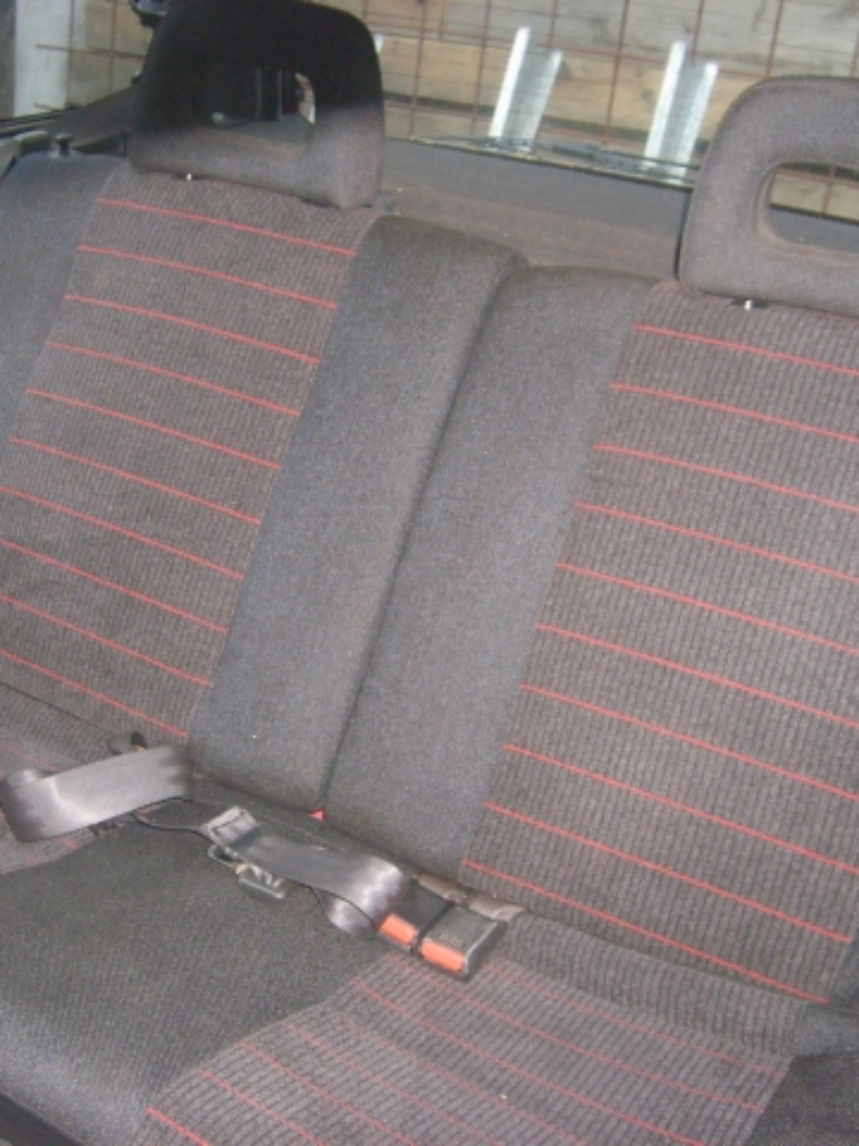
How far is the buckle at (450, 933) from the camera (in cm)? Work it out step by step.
Edge pixels: (401, 895), (495, 948)
Actual span: about 8.6 cm
Span in the image = sqrt((495 - 401)^2 + (948 - 895)^2) = 108 px
Focal length: about 1540 px
Depth = focal length * actual span / span in the image = 1540 * 8.6 / 108 = 122.6 cm
